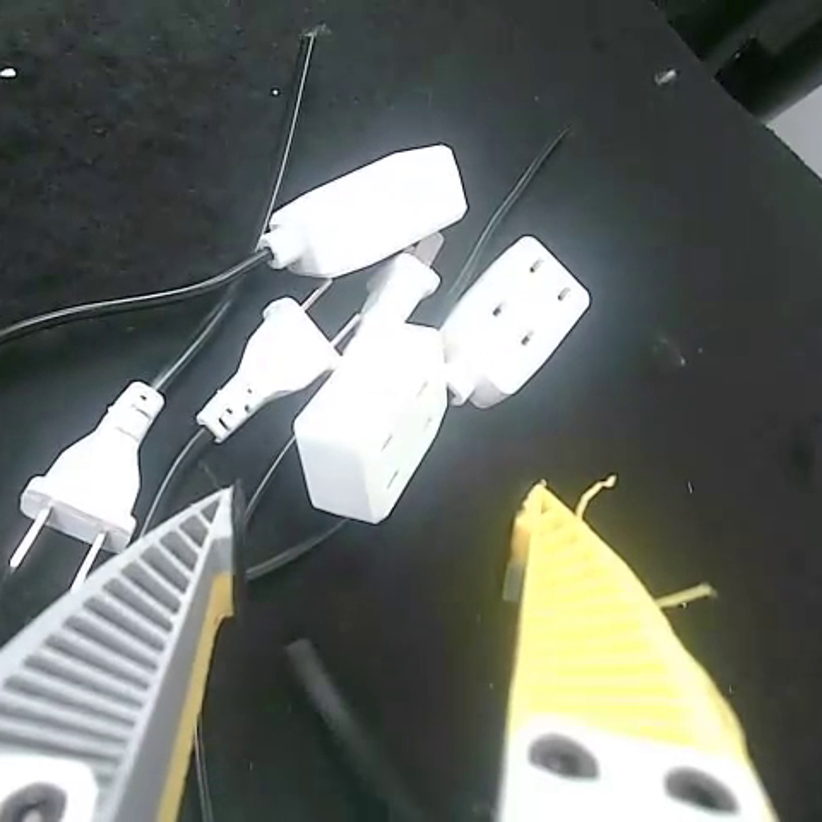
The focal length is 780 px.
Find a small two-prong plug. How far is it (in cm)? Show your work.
Pixel: (86, 495)
Opposite edges: (46, 471), (138, 492)
Apparent size = √((138 − 46)² + (492 − 471)²) = 94 px
Real size ≈ 2.0 cm
Distance = focal length × real size ÷ apparent size = 780 × 2.0 ÷ 94 = 16.6 cm
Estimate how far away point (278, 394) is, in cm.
20.0
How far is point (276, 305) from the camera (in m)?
0.202
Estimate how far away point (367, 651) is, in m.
0.192
